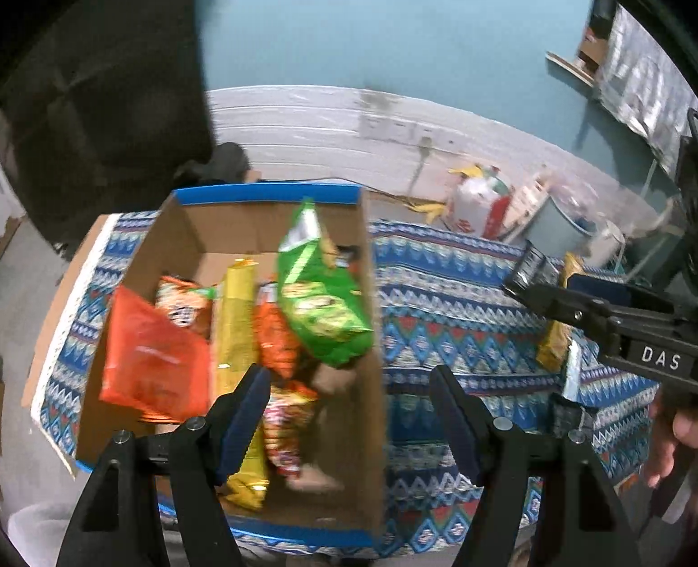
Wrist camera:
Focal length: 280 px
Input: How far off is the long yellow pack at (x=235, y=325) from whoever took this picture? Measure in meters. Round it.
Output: 0.21 meters
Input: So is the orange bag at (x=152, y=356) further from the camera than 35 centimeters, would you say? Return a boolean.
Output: false
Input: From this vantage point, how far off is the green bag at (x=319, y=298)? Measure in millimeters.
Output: 204 millimeters
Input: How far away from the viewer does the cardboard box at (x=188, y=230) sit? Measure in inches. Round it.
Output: 12 inches
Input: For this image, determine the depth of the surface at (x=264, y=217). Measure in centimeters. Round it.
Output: 30 centimeters
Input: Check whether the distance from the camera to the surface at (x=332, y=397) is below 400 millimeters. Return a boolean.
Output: true
